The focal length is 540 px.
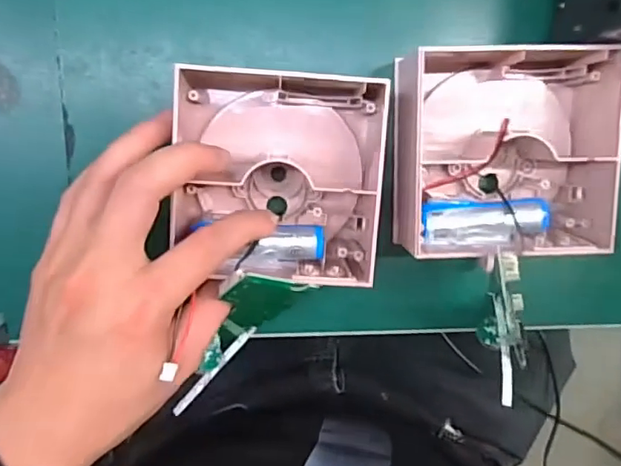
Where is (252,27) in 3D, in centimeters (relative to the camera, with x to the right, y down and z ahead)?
(-3.2, -11.4, 30.1)

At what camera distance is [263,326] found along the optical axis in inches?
12.60

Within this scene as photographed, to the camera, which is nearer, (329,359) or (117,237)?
(117,237)

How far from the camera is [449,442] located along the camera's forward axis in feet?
1.529

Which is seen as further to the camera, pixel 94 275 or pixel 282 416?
pixel 282 416

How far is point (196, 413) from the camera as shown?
17.20 inches

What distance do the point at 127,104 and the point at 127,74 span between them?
1.6cm

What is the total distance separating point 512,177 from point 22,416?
0.885 ft

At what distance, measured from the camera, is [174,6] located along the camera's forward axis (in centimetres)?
29.5

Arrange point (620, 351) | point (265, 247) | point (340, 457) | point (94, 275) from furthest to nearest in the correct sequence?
point (620, 351)
point (340, 457)
point (265, 247)
point (94, 275)

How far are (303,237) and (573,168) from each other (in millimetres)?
157

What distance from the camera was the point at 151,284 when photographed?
230 millimetres

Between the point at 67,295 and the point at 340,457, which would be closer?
the point at 67,295

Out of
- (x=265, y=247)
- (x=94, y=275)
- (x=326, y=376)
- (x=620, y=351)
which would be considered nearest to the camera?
(x=94, y=275)

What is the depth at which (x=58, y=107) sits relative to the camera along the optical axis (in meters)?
0.296

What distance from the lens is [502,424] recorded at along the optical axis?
48.8 centimetres

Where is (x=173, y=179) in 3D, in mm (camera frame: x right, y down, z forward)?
(-61, -24, 242)

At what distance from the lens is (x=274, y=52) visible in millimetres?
296

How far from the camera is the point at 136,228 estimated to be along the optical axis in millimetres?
234

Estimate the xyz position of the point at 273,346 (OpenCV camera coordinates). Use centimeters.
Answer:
(-3.3, 10.1, 48.4)

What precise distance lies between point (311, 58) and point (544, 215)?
0.150 meters

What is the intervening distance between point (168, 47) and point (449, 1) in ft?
0.515

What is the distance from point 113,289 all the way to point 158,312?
0.021m
